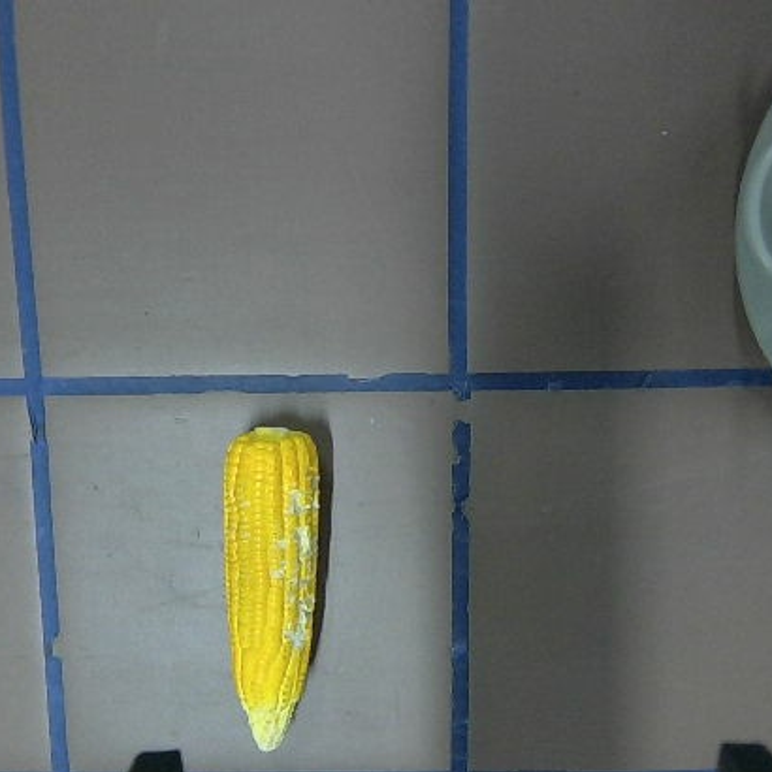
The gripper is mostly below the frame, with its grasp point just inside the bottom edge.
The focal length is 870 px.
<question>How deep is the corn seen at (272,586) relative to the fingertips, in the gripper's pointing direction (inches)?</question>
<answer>About 11.7 in</answer>
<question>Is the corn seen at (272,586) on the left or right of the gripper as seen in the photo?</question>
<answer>Left</answer>
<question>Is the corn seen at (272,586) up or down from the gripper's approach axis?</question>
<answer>Down</answer>
